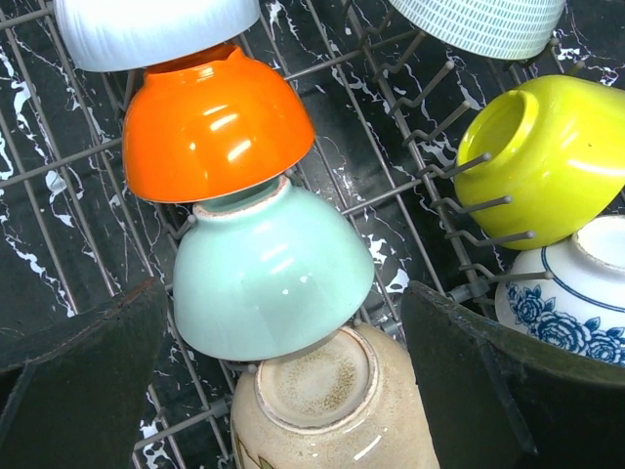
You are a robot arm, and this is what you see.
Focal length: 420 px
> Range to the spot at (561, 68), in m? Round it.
0.39 m
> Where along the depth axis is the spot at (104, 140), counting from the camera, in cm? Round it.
32 cm
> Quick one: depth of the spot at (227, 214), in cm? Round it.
20 cm
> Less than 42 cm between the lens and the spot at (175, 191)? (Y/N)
Y
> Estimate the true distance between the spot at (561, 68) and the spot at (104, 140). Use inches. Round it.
16 in
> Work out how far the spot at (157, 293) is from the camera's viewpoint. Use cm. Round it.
14 cm
